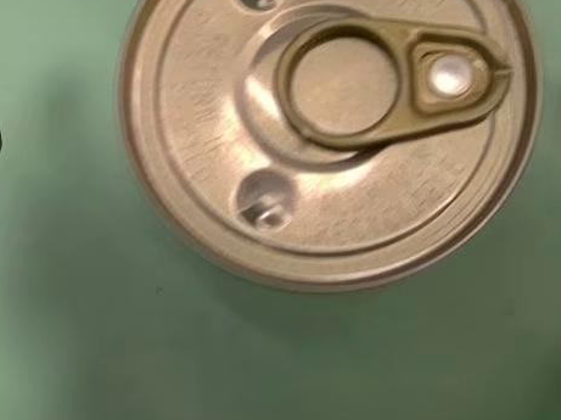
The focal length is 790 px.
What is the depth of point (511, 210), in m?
0.150
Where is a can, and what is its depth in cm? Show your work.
Position in the image: (331, 88)
Edge pixels: (119, 90), (540, 90)
Apparent size = 540 − 119 = 421 px
Physical size ≈ 6.6 cm
Depth = focal length × physical size / apparent size = 790 × 6.6 / 421 = 12.4 cm
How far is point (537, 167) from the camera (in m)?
0.151
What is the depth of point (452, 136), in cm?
12.0
